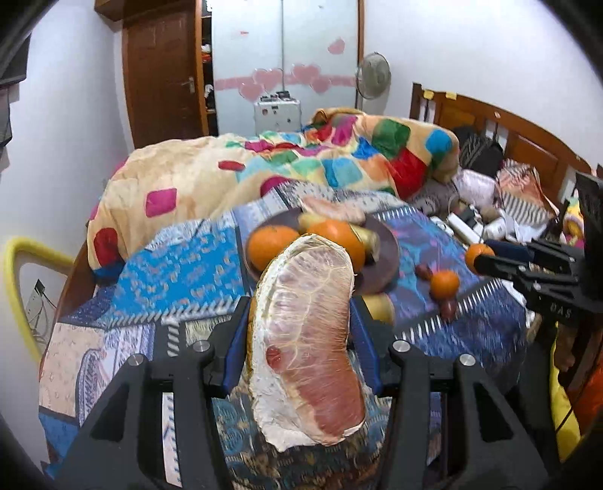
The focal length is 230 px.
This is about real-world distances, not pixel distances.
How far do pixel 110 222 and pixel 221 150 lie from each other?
1.534 ft

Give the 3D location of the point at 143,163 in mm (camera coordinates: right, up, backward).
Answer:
(-500, 252, -575)

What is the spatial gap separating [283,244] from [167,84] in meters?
2.647

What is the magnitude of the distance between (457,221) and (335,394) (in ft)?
2.495

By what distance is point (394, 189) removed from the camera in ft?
2.094

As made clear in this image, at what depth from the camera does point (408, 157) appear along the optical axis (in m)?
0.651

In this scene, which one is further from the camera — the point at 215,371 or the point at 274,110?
the point at 274,110

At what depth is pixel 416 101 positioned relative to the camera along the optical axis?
1.346 metres

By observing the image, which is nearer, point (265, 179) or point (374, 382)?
point (374, 382)

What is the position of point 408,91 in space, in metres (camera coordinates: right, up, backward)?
(0.839, 1.199, -1.406)

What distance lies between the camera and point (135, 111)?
5.683 ft

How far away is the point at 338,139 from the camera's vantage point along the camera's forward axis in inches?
36.49

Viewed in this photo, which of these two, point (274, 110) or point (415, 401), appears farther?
point (274, 110)

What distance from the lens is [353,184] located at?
2.030 ft

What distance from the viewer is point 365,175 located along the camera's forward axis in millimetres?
636

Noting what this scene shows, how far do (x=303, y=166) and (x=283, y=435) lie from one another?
0.648 m

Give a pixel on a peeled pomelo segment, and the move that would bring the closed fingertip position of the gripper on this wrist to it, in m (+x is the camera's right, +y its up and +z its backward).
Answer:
[305, 339], offset (0.002, -0.008, 0.034)

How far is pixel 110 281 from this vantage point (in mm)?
481
